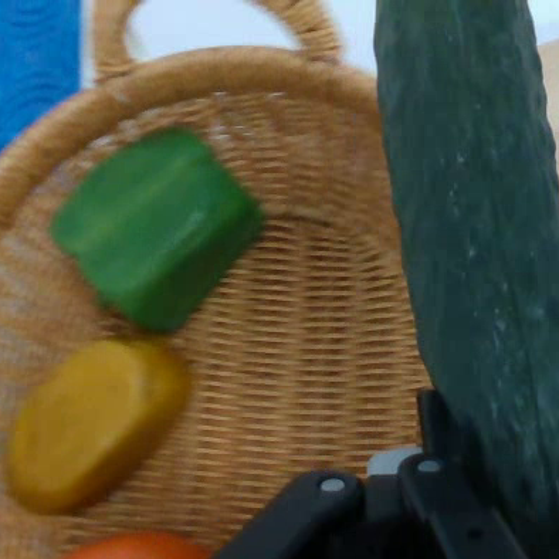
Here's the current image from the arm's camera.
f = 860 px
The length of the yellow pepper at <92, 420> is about 9 cm.
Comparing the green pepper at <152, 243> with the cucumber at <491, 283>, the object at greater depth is the green pepper.
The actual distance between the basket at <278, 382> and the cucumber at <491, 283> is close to 24 cm.
